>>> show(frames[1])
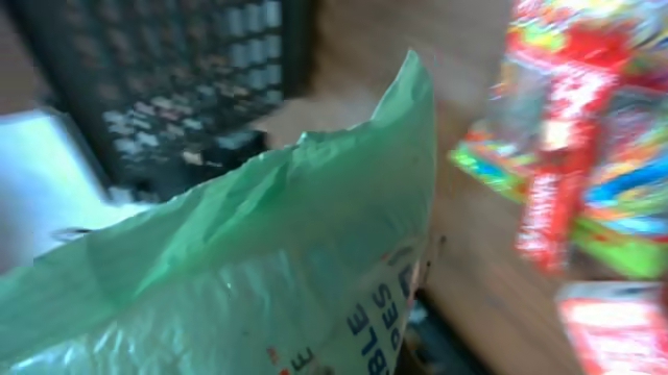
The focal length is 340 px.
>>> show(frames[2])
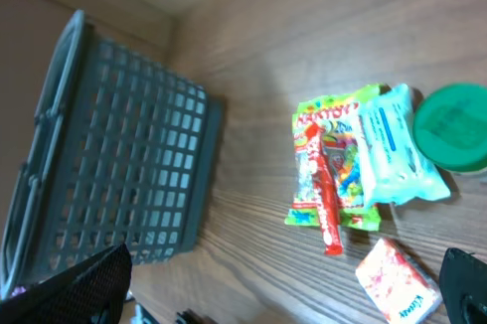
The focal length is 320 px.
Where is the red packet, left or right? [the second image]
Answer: right
